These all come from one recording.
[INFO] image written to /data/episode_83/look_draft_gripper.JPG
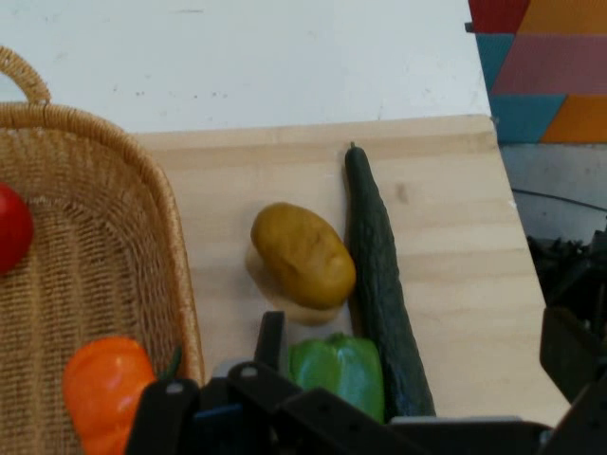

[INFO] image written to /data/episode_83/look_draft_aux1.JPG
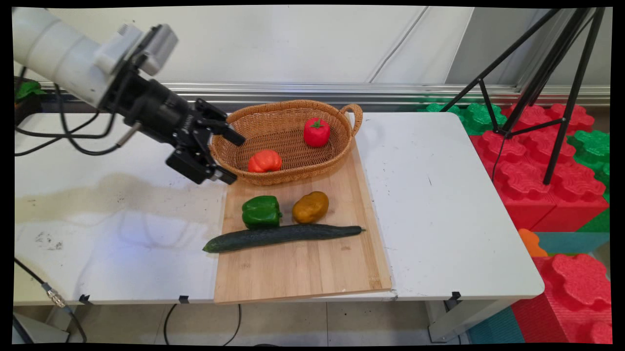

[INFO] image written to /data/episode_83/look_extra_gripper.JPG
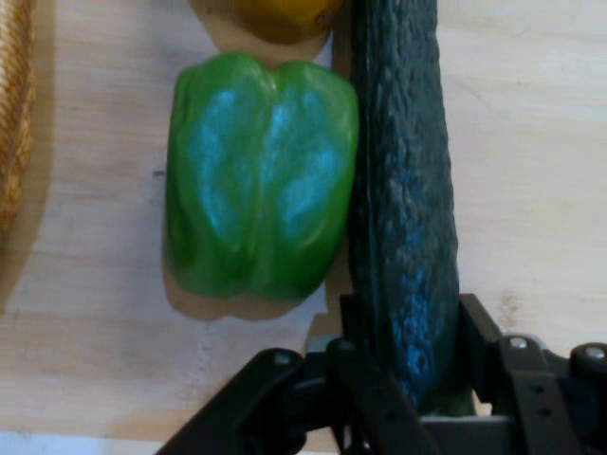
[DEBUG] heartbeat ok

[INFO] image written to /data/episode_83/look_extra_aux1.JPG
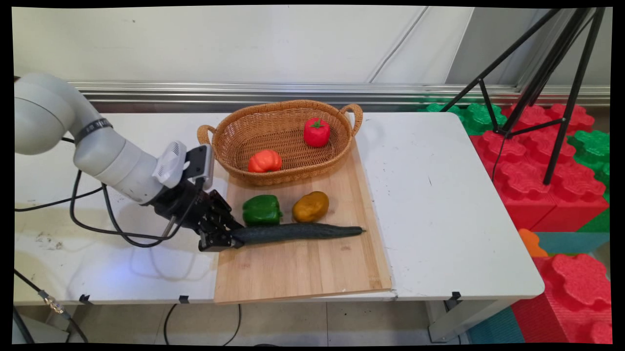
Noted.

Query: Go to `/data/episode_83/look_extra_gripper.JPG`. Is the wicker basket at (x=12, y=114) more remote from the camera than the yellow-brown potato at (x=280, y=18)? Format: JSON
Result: {"result": false}
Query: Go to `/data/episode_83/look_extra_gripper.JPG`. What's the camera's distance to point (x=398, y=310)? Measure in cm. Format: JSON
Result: {"result_cm": 15.9}
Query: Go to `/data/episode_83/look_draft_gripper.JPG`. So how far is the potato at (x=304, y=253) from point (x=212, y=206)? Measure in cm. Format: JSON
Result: {"result_cm": 12.5}
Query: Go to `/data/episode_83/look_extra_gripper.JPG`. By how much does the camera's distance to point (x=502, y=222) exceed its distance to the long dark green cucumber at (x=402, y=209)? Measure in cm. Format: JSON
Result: {"result_cm": 7.7}
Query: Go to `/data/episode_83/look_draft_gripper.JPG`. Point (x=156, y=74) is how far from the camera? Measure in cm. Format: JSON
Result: {"result_cm": 57.3}
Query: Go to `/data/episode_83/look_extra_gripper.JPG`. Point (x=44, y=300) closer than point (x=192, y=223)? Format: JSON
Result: {"result": false}
